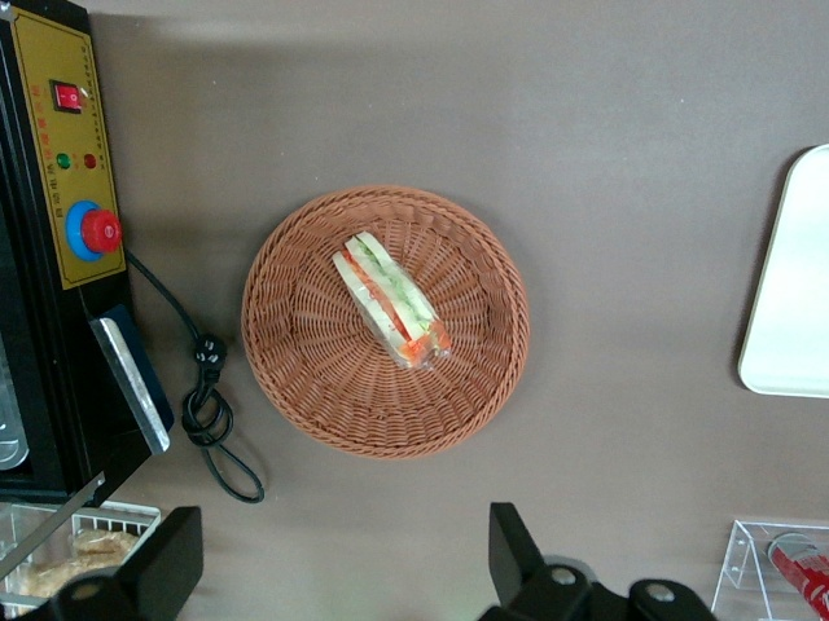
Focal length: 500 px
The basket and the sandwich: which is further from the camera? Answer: basket
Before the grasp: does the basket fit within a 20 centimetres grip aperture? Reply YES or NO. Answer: NO
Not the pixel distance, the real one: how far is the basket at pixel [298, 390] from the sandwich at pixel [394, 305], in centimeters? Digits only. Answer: 18.1
